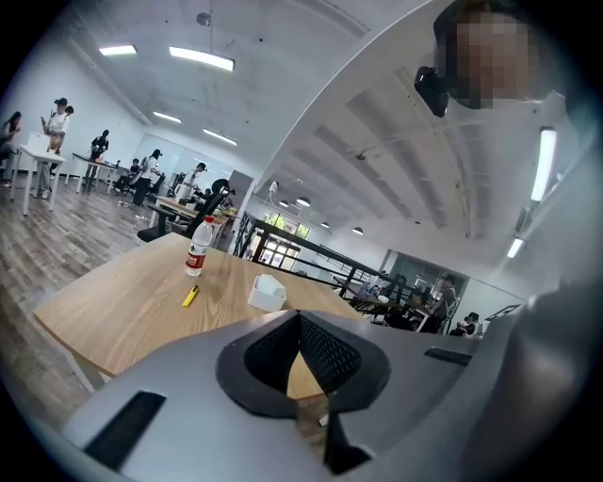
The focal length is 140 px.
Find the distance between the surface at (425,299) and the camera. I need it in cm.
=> It's 342cm away.
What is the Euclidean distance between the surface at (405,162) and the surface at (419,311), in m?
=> They're about 3.17m apart.
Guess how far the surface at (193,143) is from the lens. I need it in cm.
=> Somewhere near 382cm.
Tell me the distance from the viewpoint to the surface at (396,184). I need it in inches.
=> Close to 139in.
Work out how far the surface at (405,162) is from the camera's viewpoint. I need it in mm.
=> About 2544mm from the camera.
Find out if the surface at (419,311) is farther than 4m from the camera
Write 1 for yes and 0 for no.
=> 0
